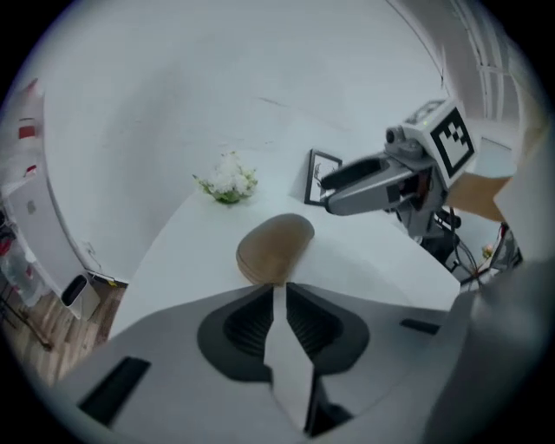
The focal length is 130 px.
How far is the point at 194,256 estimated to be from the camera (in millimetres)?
177

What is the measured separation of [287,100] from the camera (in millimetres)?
339

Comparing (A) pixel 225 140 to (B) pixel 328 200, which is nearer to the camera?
(B) pixel 328 200

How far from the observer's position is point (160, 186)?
1.236 feet

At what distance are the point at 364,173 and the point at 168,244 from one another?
337 millimetres

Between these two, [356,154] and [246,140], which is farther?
[356,154]

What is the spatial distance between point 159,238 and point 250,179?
0.238m

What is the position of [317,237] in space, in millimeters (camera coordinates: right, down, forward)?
(96, 38, 309)

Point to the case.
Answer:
(275, 248)

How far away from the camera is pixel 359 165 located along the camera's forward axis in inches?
6.92

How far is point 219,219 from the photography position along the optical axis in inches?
10.73

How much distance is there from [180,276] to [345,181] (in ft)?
0.916

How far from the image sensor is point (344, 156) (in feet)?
1.614

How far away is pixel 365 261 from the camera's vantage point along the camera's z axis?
0.870 ft

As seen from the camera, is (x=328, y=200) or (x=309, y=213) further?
(x=309, y=213)

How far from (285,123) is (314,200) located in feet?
0.983

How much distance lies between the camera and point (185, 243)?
0.631 feet

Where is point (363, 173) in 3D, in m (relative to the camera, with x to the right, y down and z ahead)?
(0.134, -0.076, 0.177)
